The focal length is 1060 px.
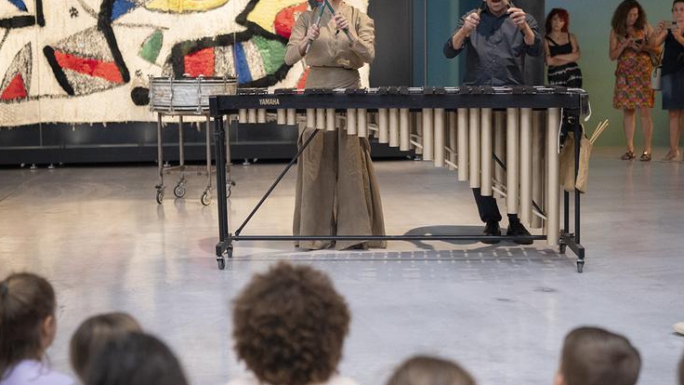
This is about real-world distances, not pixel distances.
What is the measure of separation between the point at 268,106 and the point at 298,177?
3.13ft

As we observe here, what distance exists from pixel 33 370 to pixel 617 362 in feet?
4.81

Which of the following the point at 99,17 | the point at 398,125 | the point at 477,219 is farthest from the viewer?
the point at 99,17

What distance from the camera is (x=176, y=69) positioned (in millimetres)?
12056

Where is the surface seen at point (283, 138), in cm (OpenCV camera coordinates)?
(-67, -63, 1222)

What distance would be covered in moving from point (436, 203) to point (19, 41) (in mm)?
5645

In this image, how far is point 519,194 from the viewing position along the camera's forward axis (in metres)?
6.12

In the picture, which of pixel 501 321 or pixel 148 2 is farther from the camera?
pixel 148 2

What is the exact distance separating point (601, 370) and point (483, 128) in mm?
3718

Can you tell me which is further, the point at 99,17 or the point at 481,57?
the point at 99,17

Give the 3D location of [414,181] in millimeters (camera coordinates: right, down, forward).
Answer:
(703, -104, 10343)

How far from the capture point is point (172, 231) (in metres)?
7.56

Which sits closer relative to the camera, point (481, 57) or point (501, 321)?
point (501, 321)

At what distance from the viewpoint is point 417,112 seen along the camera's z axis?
242 inches

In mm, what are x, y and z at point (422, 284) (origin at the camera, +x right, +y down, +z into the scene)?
(438, 498, 5769)

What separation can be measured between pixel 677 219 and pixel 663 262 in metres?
1.60

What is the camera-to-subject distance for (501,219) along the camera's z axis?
7120mm

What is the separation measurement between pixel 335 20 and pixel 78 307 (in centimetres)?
238

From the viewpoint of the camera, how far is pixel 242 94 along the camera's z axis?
628cm

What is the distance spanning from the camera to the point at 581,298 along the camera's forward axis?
5.37 meters

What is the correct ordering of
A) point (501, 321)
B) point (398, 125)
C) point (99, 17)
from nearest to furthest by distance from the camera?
point (501, 321)
point (398, 125)
point (99, 17)

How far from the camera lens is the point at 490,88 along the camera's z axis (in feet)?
19.6

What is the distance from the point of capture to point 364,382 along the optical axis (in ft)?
13.3
